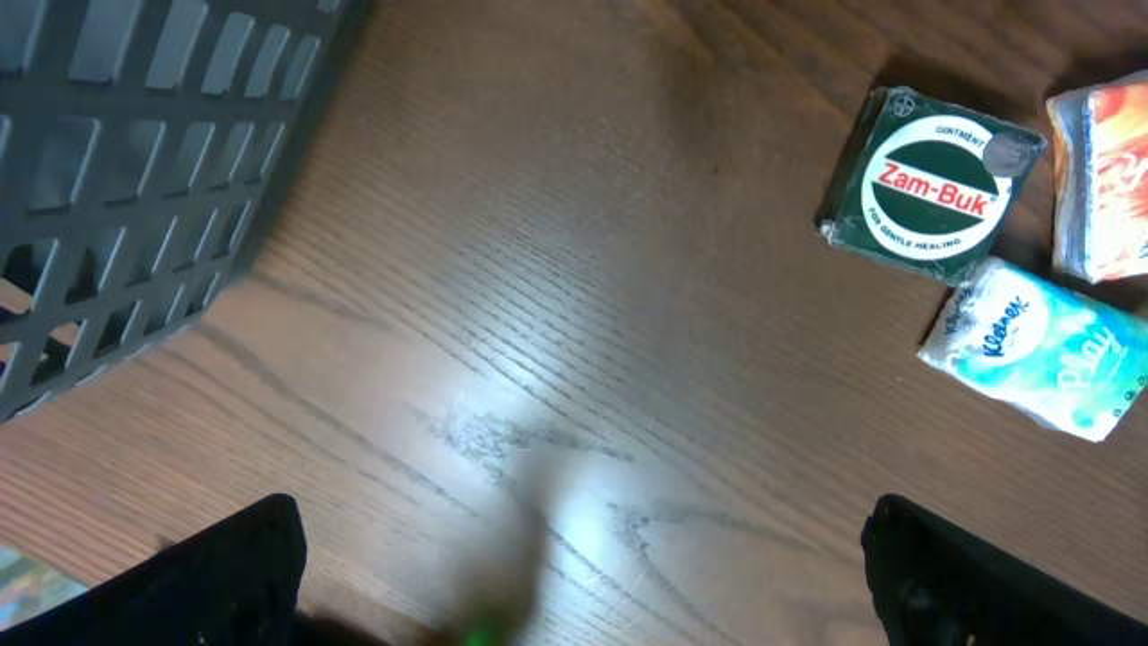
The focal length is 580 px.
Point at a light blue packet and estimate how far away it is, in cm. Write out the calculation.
Location: (1034, 343)
Opposite edges: (1014, 405), (1071, 291)
Apparent span = √((1071 - 1014)² + (405 - 291)²) = 127 px
Physical span ≈ 5.0 cm
Distance from the camera = focal length × physical span / apparent span = 580 × 5.0 / 127 = 22.8 cm
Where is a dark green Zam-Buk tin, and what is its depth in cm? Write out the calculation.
Location: (939, 162)
Opposite edges: (903, 267), (957, 107)
Apparent span = √((957 - 903)² + (267 - 107)²) = 169 px
Physical span ≈ 6.3 cm
Distance from the camera = focal length × physical span / apparent span = 580 × 6.3 / 169 = 21.6 cm
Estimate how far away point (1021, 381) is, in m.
0.24
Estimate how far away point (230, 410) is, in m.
0.33
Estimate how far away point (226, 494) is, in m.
0.35
